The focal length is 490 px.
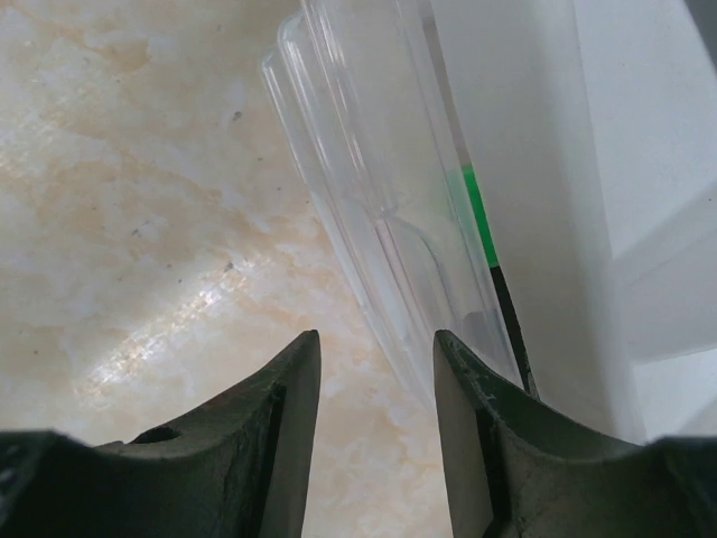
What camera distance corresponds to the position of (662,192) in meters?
0.11

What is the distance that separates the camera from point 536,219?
0.09 metres

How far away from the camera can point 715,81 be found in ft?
0.35

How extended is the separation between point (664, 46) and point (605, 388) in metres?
0.07

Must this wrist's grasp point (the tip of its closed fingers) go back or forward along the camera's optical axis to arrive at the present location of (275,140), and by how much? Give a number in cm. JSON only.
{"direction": "forward", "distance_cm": 12.9}

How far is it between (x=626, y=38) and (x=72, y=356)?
0.29 meters

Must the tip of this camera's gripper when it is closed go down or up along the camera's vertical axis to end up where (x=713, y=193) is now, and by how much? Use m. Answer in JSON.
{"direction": "up", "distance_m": 0.040}

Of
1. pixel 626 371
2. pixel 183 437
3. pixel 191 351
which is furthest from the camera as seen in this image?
pixel 191 351

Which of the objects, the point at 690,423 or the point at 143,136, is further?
the point at 143,136

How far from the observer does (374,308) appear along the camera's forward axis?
1.046ft

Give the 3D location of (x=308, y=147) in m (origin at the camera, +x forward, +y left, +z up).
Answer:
(0.286, 0.029, 0.071)

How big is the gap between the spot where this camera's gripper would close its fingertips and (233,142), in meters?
0.17

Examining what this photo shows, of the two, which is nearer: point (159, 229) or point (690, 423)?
point (690, 423)

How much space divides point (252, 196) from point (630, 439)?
0.23m

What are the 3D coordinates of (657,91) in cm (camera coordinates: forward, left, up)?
(10.2, -6.6, 3.9)

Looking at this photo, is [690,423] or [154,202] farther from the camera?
[154,202]

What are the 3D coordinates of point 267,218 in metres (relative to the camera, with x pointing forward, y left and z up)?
(0.287, 0.053, 0.030)

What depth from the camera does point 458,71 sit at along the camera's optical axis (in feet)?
0.29

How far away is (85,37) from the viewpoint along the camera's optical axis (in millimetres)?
241

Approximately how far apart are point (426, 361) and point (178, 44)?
0.24 m

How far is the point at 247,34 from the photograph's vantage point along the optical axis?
26.2cm

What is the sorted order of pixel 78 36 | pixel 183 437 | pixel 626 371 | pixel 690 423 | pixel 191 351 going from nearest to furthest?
pixel 183 437 < pixel 626 371 < pixel 690 423 < pixel 78 36 < pixel 191 351

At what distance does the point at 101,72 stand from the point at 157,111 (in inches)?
1.17

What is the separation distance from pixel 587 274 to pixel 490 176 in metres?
0.03

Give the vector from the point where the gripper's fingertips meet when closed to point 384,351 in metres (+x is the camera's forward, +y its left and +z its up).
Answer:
(0.180, -0.012, -0.034)

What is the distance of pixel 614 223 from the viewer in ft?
0.35

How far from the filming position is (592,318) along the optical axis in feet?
0.29
